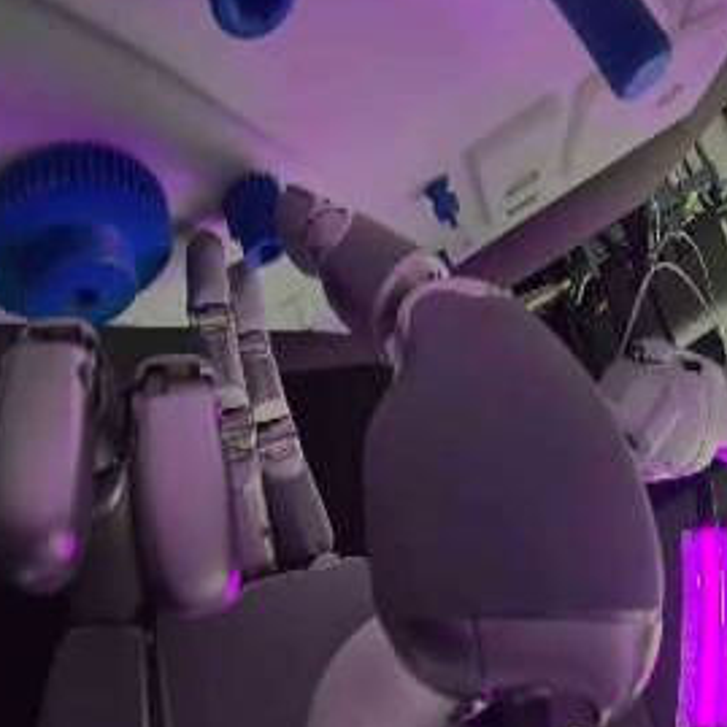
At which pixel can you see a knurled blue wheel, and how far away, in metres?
(68, 228), 0.071 metres

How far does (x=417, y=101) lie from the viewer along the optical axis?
117 mm

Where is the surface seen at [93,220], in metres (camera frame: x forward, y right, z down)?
(0.076, -0.069, -0.030)

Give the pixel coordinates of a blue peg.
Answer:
[595,1]

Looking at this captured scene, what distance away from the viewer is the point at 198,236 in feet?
0.406

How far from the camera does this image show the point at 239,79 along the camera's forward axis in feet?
0.257

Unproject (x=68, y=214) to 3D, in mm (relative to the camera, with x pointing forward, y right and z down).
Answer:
(70, -73, -30)

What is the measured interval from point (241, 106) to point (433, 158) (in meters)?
0.100

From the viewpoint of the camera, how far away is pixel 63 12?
0.041 metres

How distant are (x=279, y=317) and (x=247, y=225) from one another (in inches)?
4.76

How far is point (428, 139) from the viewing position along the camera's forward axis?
0.471ft

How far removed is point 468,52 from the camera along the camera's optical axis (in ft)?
0.334

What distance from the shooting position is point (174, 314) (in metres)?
0.169

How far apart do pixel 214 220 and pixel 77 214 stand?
0.193 ft

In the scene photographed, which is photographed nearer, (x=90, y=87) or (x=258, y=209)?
(x=90, y=87)

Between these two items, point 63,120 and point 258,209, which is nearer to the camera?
point 63,120

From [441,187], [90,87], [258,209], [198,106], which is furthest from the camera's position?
[441,187]

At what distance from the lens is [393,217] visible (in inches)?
7.67
